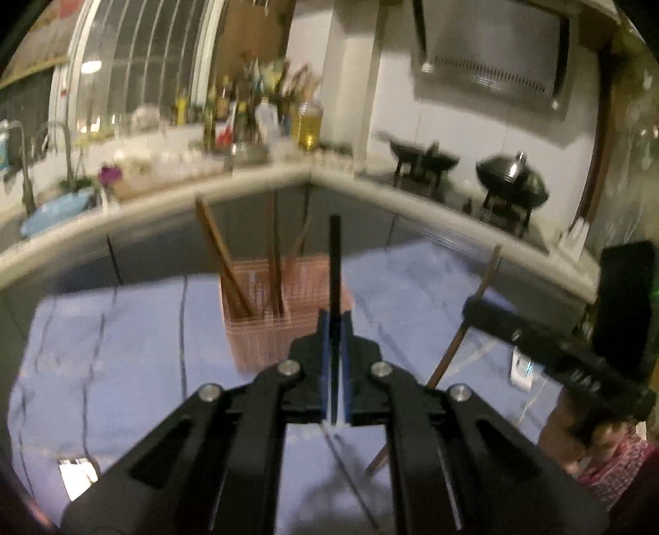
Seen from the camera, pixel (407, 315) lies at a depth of 18.4 in.
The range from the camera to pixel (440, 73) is 32.5 in.
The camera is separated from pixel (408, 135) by 46.0 in.
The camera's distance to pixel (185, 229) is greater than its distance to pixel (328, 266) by 9.1 in.
